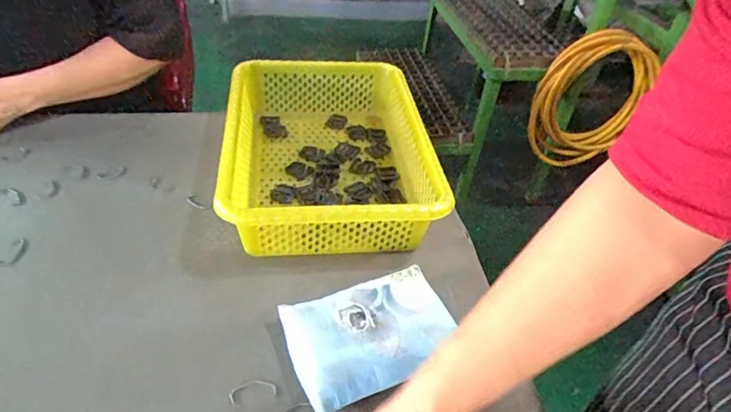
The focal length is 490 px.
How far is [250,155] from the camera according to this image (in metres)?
0.677

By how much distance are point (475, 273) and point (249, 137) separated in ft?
1.169

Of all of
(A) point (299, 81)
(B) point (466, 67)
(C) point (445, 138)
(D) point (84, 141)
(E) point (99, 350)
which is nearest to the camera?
(E) point (99, 350)

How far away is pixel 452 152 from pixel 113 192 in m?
1.019

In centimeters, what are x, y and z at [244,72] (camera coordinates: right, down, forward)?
(-17.8, -19.7, 71.8)

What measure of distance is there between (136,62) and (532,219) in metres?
1.340

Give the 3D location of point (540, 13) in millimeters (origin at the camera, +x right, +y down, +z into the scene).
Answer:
(763, -841, 2127)

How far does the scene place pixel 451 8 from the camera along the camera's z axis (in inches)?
63.67

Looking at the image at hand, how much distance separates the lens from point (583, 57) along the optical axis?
49.76 inches

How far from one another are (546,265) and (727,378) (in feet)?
0.608

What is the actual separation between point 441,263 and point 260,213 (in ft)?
0.816

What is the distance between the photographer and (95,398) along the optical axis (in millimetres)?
416

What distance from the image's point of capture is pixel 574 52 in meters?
1.272

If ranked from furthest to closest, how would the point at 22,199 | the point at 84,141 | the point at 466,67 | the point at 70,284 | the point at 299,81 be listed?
the point at 466,67, the point at 299,81, the point at 84,141, the point at 22,199, the point at 70,284

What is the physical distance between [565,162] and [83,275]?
54.22 inches

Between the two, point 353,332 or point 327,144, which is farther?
point 327,144

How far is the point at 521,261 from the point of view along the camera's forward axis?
32.5 cm

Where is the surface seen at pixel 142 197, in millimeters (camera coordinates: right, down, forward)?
(-283, -11, 617)

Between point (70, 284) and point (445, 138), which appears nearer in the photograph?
point (70, 284)

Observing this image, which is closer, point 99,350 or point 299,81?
point 99,350

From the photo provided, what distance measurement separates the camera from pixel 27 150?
2.147ft

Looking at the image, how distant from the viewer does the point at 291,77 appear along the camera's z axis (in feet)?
2.469

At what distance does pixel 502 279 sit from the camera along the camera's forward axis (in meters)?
0.324
